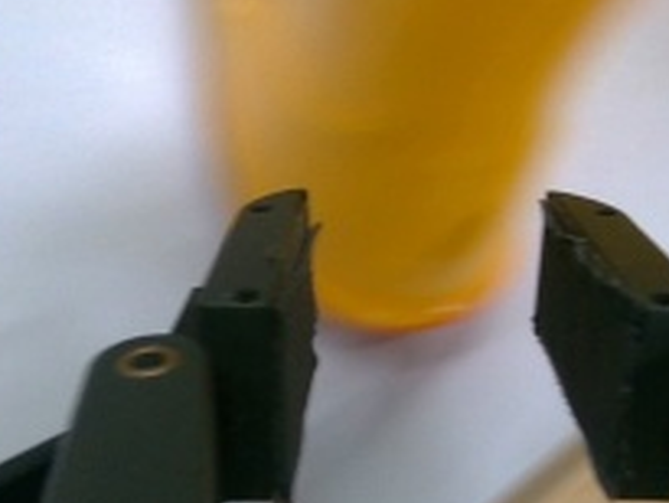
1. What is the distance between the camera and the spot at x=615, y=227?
9.7 cm.
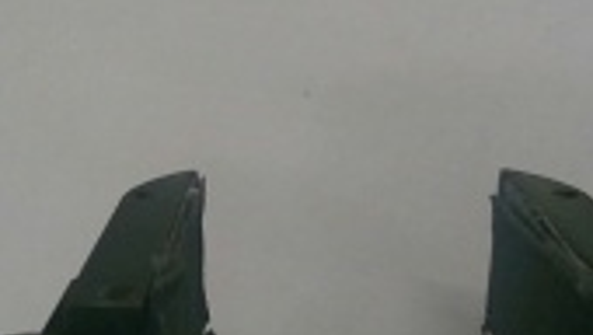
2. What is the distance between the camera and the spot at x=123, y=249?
7.9 cm.
